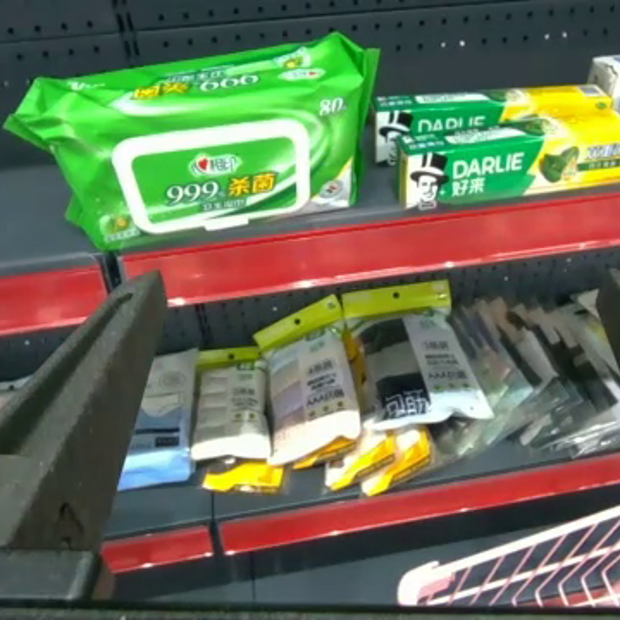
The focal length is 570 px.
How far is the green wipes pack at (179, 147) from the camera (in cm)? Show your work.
True size ≈ 18.9 cm
Opposite edges: (60, 166), (365, 119)
Apparent size = √((365 − 60)² + (166 − 119)²) = 309 px
Depth = focal length × true size / apparent size = 570 × 18.9 / 309 = 34.9 cm
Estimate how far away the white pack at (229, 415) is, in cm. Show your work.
True size ≈ 16.7 cm
Opposite edges: (228, 350), (231, 457)
Apparent size = √((231 − 228)² + (457 − 350)²) = 107 px
Depth = focal length × true size / apparent size = 570 × 16.7 / 107 = 89.0 cm
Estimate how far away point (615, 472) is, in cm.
110.9
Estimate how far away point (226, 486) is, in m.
0.80
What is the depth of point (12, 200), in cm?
43.7
